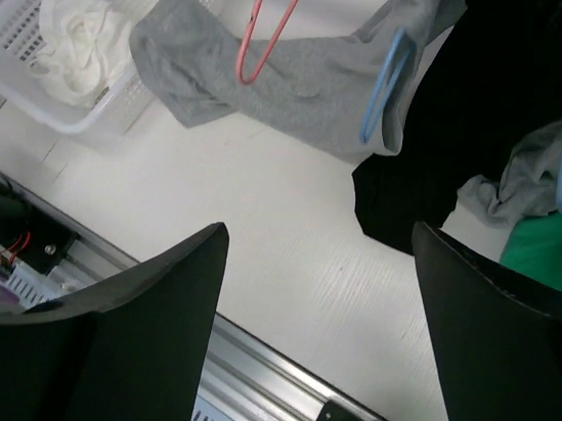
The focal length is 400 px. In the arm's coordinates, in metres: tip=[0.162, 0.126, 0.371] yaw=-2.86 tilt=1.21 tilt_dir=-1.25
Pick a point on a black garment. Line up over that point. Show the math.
Black garment: at (521, 59)
Going straight down, the gripper lands at: (359, 292)
Gap right in the image ≈ 0.146 m
Gap up in the image ≈ 0.167 m
Image right, in the arm's axes = (cos(yaw), sin(yaw)) = (cos(-2.86), sin(-2.86)) = (-0.961, -0.278)
Image up, in the arm's axes = (-sin(yaw), cos(yaw)) = (0.278, -0.961)
Move = gap right × image right + gap up × image up = 0.146 × (-0.961, -0.278) + 0.167 × (0.278, -0.961) = (-0.094, -0.201) m
Goal = tip + move = (0.162, 0.126) + (-0.094, -0.201) = (0.068, -0.075) m
Distance to move = √((-0.094)² + (-0.201)²) = 0.222 m
Lined up already (within 0.02 m)? 0.222 ≥ 0.02, so no
